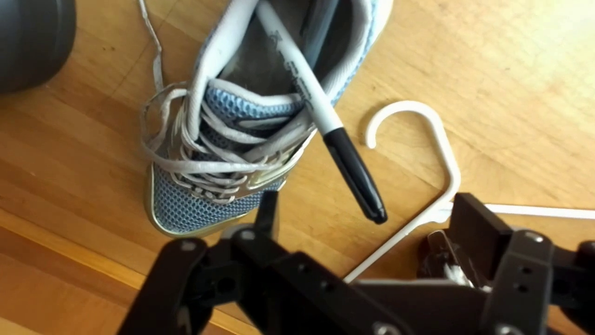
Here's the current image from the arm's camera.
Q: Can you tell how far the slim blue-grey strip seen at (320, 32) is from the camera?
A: Roughly 0.168 m from the viewpoint.
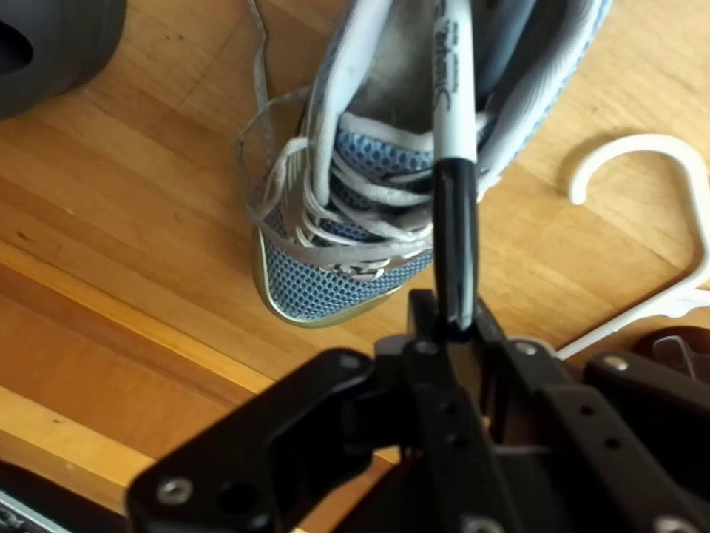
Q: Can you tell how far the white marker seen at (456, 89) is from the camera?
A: Roughly 0.150 m from the viewpoint.
